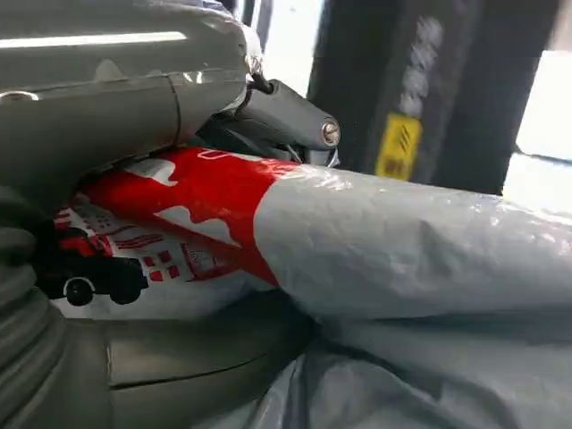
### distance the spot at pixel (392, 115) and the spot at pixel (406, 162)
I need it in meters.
about 0.028 meters

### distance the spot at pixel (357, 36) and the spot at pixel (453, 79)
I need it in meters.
about 0.059 meters

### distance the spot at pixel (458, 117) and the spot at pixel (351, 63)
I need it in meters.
about 0.067 meters

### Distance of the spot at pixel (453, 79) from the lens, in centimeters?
about 20.6 centimeters

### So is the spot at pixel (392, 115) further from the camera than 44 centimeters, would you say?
no

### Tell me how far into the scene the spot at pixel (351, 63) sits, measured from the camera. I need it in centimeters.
about 21.7 centimeters

